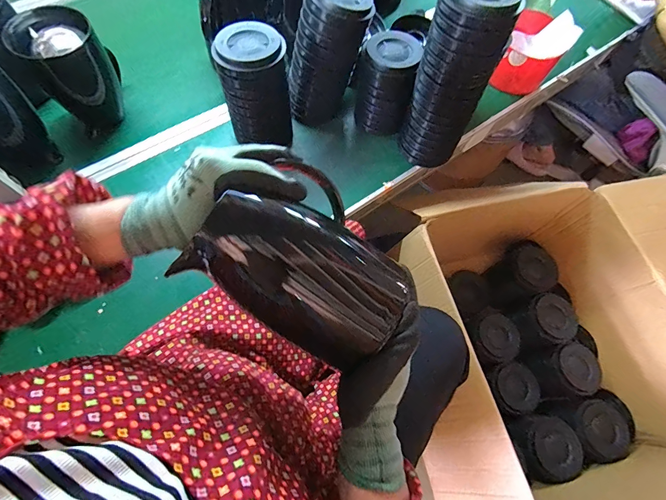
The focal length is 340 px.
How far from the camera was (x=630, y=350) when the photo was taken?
0.849 meters

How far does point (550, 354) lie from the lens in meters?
0.895

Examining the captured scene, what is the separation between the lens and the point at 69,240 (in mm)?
277

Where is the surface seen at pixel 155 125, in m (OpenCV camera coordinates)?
(-0.403, -0.282, 0.780)

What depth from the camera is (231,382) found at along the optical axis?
14.70 inches

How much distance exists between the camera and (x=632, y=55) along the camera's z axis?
1096 mm

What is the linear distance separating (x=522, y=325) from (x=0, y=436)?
1020mm

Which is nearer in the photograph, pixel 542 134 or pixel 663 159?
pixel 663 159

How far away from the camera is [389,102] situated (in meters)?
0.724

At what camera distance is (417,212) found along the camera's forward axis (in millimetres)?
756

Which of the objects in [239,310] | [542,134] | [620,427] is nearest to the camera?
[239,310]

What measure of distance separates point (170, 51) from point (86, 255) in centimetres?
77.0

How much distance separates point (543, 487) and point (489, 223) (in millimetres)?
653

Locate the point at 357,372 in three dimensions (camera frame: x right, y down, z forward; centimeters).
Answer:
(2.3, 11.3, 31.9)

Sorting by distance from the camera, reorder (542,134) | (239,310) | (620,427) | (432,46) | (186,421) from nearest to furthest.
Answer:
(186,421) < (239,310) < (432,46) < (620,427) < (542,134)

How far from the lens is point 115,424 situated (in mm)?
234

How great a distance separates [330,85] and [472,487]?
0.830 meters

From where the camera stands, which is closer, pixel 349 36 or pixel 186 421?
pixel 186 421

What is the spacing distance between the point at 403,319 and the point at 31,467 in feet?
0.878

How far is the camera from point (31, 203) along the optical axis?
10.89 inches

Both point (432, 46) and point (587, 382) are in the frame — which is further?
point (587, 382)

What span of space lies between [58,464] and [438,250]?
102.7 cm

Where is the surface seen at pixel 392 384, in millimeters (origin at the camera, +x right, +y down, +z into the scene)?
(52, 118, 302)
